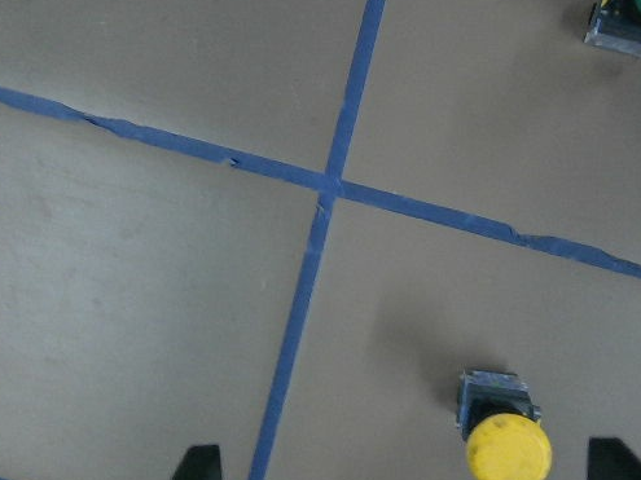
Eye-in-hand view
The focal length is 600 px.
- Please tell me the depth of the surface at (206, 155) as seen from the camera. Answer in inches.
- I'd estimate 13.9 in.
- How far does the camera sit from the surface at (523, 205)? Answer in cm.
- The depth is 32.9 cm.
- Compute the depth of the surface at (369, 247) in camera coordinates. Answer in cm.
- About 34.5 cm.
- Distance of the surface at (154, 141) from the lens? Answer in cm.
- Estimated at 35.6 cm.
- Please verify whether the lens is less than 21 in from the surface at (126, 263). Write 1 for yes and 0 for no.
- 1
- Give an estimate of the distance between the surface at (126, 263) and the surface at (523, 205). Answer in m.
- ~0.234 m
